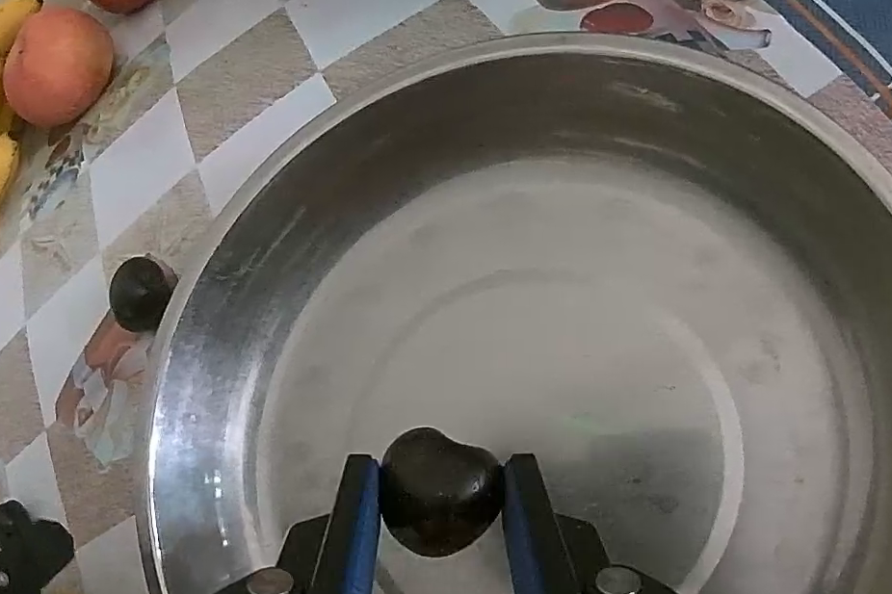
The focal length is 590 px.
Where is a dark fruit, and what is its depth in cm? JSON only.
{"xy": [444, 491], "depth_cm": 11.2}
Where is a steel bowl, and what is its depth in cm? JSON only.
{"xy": [620, 261], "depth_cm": 16.2}
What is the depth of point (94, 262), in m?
0.248
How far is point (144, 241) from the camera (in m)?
0.238
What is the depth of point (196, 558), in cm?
16.5
